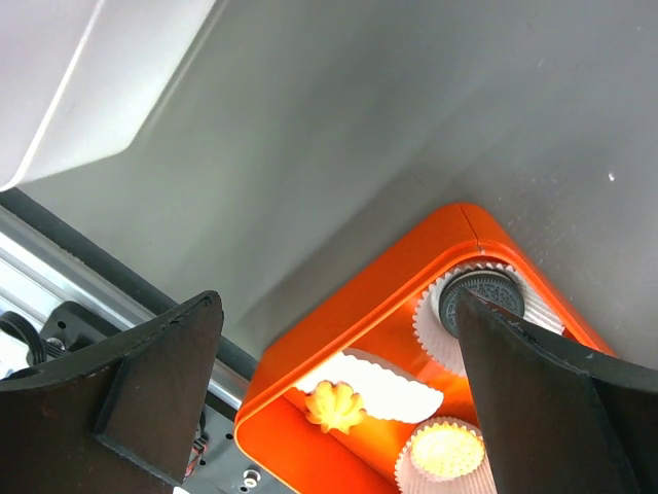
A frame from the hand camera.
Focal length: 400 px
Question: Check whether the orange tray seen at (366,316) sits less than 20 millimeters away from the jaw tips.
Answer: No

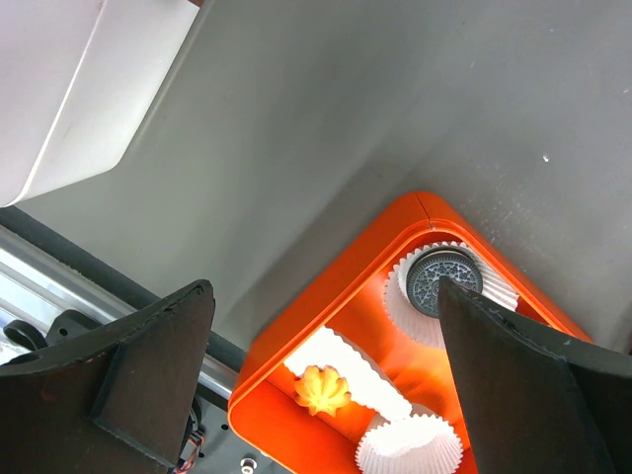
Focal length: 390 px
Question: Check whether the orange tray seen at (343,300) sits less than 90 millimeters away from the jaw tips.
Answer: Yes

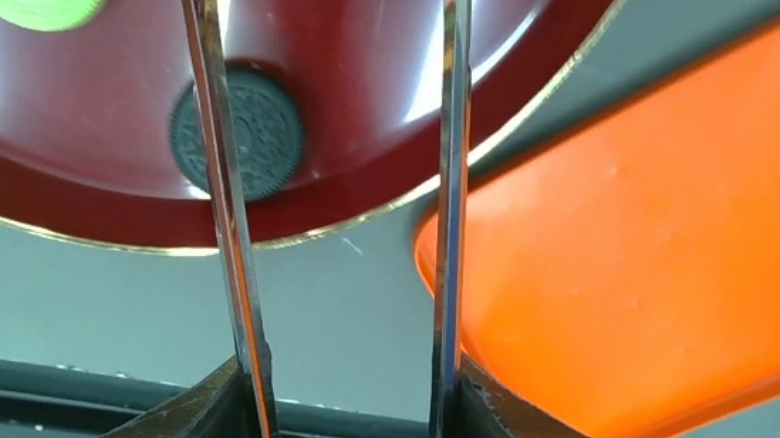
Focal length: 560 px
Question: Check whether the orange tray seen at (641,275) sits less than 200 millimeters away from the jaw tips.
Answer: Yes

